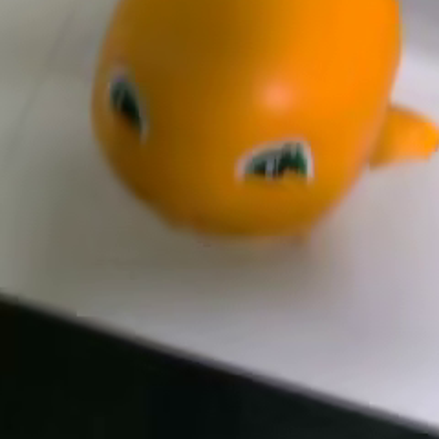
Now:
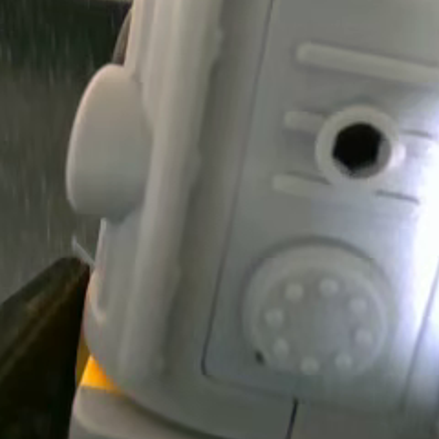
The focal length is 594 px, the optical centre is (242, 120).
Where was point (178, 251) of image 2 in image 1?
moved
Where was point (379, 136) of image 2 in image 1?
moved
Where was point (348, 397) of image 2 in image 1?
moved
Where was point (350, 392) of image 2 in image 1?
moved
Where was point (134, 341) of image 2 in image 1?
moved
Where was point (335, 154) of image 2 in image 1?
moved
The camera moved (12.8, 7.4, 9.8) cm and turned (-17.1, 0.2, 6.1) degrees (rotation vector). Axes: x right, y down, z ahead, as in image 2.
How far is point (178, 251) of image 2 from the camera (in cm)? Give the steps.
Same point in image 1: it moved, so can't triangulate
Estimated depth ≈ 6.1 cm
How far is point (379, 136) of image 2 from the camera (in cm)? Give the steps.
Same point in image 1: it moved, so can't triangulate
Estimated depth ≈ 5.8 cm
